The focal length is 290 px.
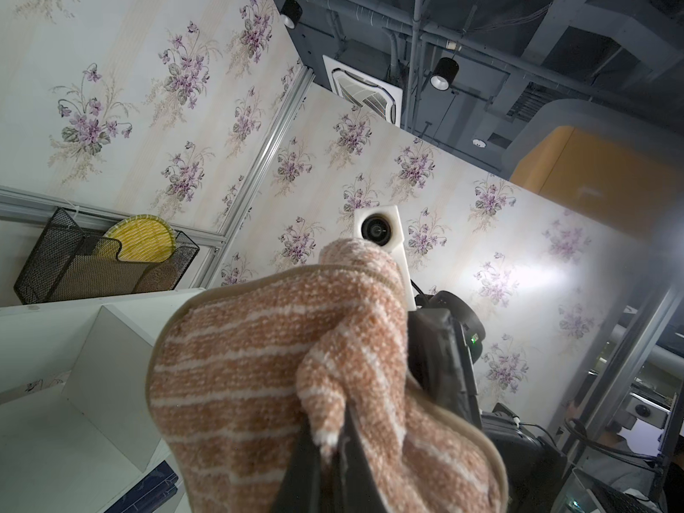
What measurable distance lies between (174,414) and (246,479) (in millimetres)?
35

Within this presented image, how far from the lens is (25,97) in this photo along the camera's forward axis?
0.360 meters

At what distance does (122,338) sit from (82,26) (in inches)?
16.09

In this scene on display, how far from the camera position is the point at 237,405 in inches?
3.76

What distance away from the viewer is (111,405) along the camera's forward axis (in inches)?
12.06

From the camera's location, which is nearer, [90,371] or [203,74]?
[90,371]

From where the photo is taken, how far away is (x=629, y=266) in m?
0.770

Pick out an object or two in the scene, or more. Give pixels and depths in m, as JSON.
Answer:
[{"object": "cloth", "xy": [234, 377], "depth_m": 0.098}]

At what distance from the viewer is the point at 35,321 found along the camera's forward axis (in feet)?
0.832

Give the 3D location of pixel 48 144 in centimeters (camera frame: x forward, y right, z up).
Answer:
(40.5, -43.8, 15.6)

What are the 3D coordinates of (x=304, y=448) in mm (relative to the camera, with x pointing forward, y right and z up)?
(73, -10, -45)

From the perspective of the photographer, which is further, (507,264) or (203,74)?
(507,264)

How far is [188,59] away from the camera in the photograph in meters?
0.536

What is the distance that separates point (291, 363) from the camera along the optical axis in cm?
9.6

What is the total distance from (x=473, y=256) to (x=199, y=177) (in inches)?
29.84

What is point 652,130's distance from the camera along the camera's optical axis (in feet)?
5.993

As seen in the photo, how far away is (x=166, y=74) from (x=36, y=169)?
0.843 feet

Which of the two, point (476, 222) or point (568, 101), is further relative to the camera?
point (568, 101)
